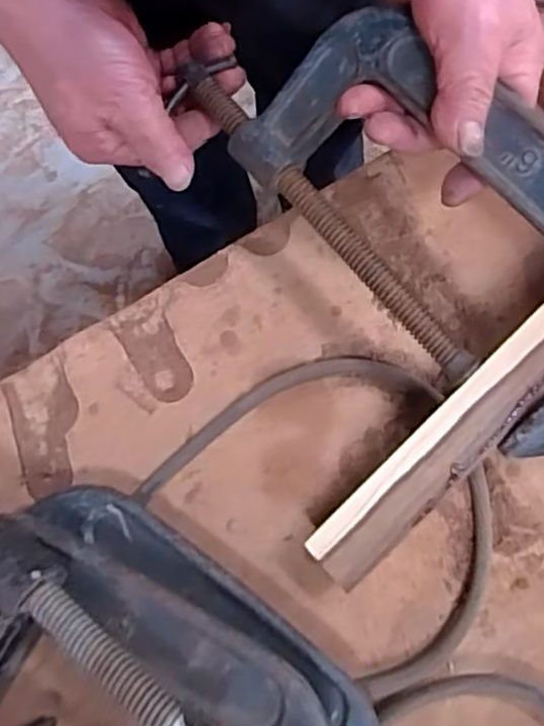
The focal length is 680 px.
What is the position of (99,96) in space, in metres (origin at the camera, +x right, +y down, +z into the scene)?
(-0.085, -0.135, 0.335)

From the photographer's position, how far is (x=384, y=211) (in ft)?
1.28

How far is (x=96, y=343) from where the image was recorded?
0.40m

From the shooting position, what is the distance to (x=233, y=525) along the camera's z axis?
37.5 cm

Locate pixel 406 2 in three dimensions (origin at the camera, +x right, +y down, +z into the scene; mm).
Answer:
(66, -178, 302)

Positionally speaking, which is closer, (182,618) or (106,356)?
(182,618)

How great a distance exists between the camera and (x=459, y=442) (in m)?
0.32

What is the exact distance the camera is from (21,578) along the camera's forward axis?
317mm

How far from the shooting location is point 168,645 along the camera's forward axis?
0.33 metres

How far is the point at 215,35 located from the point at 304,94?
2.94 inches

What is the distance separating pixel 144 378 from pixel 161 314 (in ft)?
0.12

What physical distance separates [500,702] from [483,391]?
5.87 inches

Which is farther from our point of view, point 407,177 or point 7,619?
point 407,177

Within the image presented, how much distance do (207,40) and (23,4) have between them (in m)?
0.09

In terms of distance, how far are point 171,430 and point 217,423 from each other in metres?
0.03

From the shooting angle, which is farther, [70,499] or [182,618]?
[70,499]

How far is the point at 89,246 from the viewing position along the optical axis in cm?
121.4

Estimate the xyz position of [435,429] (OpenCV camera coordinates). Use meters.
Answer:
(0.079, 0.029, 0.322)

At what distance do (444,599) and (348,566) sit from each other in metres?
0.06

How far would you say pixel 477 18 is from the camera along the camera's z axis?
0.26 metres

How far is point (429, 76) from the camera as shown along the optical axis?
305 millimetres
